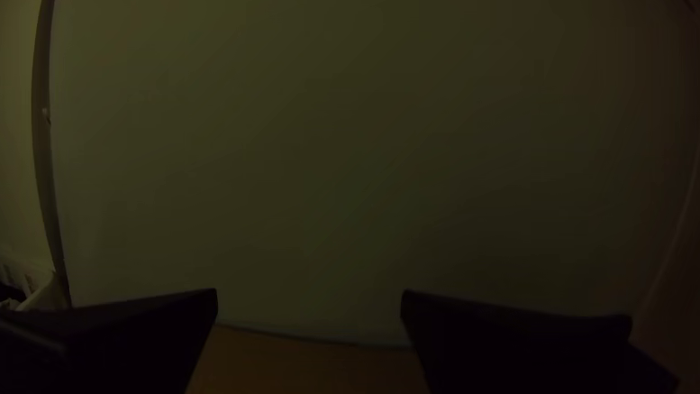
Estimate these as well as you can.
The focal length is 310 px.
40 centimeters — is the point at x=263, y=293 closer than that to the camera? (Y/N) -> N
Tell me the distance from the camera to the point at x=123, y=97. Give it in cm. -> 43.0
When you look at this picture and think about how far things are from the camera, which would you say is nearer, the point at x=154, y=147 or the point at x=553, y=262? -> point at x=154, y=147
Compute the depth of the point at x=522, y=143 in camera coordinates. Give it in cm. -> 52.2
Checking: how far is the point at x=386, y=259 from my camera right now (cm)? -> 56.8
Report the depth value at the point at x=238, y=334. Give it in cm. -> 57.6
